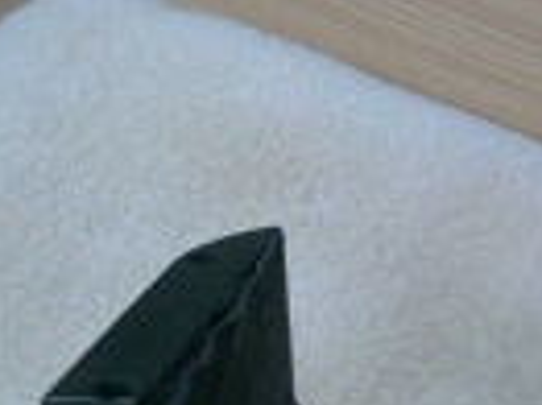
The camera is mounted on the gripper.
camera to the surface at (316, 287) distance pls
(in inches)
5.4 in

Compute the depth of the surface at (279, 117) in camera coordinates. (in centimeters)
15.1 cm

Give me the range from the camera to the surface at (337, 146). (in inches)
5.7 in

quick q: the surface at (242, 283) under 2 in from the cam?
no

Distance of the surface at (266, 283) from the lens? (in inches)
3.6 in

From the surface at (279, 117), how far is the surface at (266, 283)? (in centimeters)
6.2 cm

